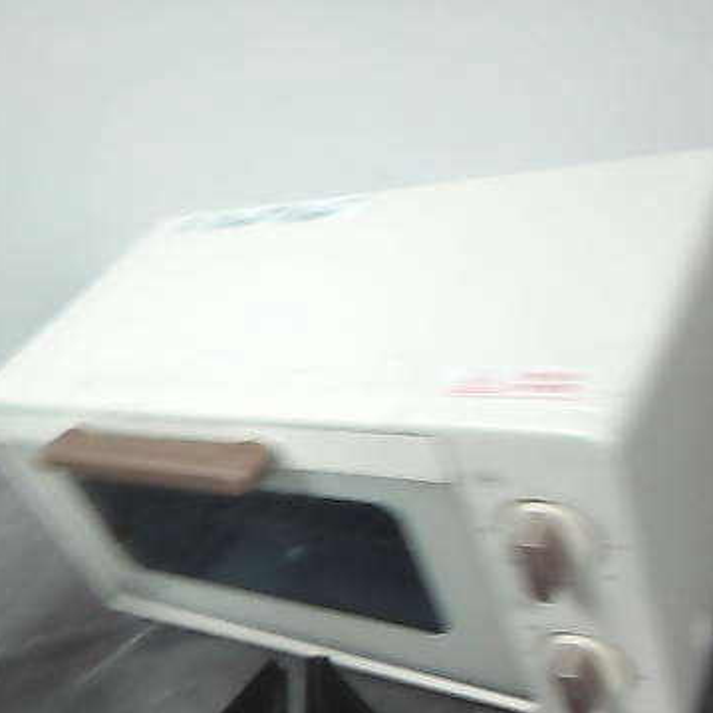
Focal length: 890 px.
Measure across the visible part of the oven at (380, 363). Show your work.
True size ≈ 26.5 cm
Opposite edges: (306, 656), (425, 188)
Apparent size = sqrt((425 - 306)^2 + (656 - 188)^2) = 483 px
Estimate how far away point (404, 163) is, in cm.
76.4
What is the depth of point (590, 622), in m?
0.353
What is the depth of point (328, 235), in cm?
48.6
